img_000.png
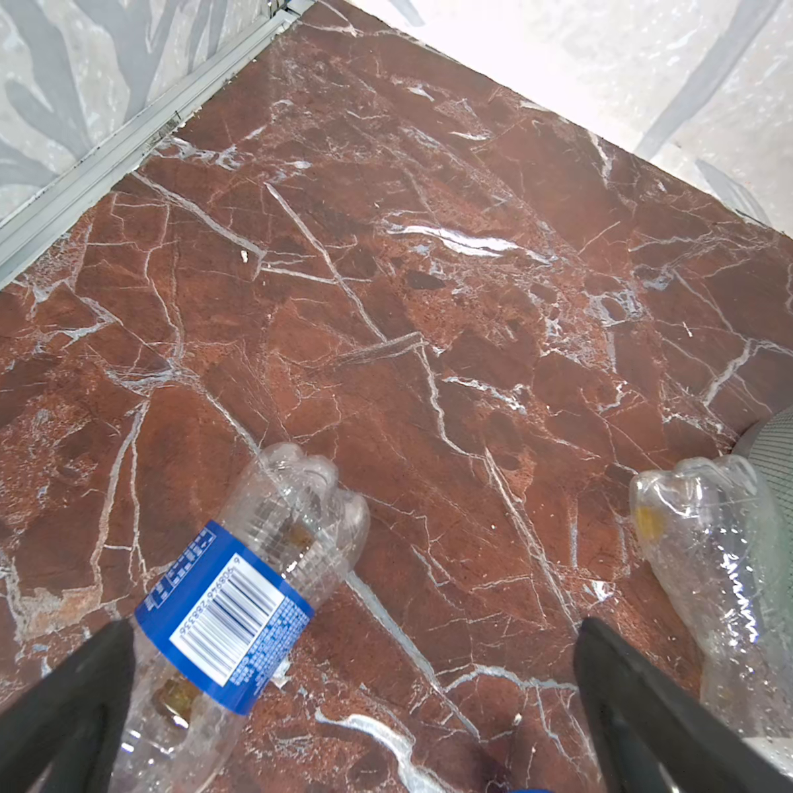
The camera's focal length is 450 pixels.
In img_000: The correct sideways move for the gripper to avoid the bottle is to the right.
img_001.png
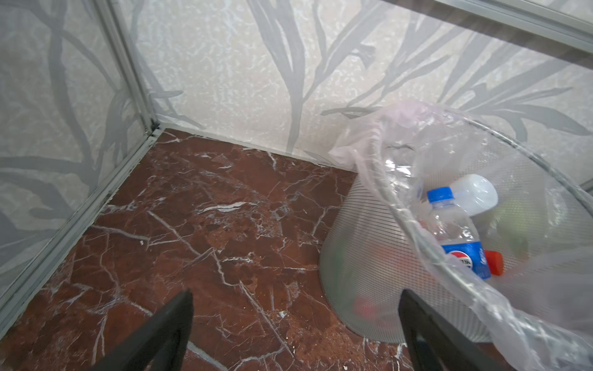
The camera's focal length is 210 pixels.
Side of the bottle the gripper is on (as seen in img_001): left
